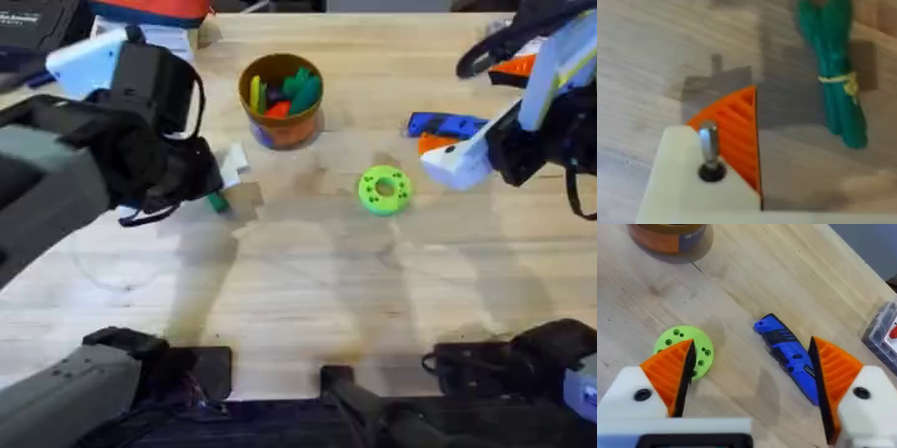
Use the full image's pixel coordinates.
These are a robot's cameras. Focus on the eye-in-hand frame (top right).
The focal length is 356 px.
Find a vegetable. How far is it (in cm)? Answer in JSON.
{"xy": [834, 63], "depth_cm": 22.0}
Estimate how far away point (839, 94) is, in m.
0.224
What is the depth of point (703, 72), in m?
0.233
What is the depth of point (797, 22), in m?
0.233
